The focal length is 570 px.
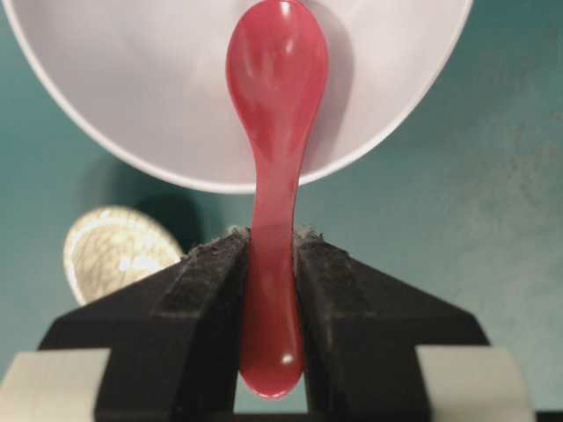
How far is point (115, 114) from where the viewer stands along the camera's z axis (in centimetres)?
21.4

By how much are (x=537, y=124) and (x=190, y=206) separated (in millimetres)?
163

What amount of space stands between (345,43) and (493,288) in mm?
138

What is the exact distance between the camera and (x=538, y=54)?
9.08 inches

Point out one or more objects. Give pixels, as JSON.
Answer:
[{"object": "spoon", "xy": [277, 87]}]

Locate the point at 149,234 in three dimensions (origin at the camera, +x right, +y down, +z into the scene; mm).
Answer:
(-60, 7, 265)

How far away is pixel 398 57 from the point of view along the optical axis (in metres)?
0.192

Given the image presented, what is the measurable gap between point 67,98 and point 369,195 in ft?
0.450

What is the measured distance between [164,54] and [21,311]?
0.186 m

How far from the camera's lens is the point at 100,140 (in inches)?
8.16

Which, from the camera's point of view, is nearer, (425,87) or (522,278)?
(425,87)

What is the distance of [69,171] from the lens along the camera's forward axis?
29.0cm

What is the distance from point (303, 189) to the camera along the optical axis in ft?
0.889

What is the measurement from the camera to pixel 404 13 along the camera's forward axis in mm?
193

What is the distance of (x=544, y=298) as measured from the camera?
10.62 inches

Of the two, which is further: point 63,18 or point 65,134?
point 65,134

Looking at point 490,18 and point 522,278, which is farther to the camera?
point 522,278

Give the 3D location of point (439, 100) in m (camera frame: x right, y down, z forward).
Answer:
(0.069, -0.051, 0.245)
